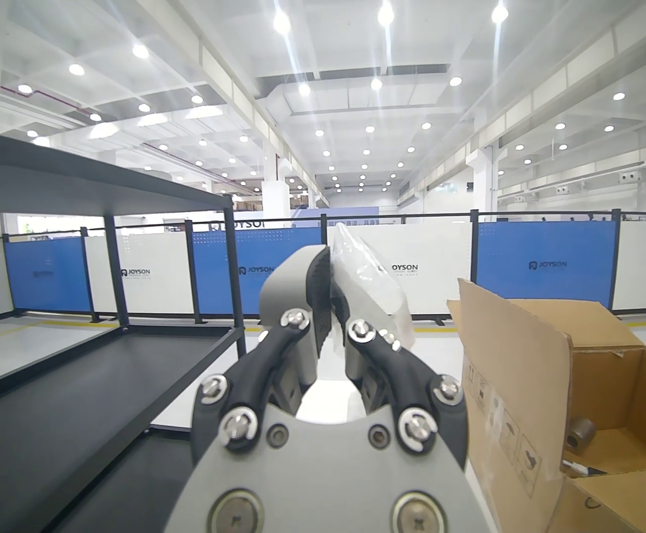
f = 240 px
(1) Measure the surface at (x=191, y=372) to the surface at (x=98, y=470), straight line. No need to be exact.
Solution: roughly 19 centimetres
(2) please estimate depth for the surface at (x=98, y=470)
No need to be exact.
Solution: roughly 25 centimetres
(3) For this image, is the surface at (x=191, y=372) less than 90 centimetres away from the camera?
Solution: yes
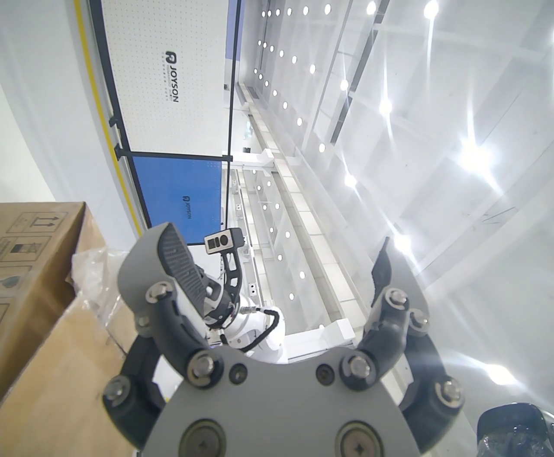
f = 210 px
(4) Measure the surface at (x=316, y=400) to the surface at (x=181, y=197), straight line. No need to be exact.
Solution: roughly 290 centimetres
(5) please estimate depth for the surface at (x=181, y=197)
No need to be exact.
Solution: roughly 261 centimetres
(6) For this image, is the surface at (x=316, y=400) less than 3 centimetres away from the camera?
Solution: no
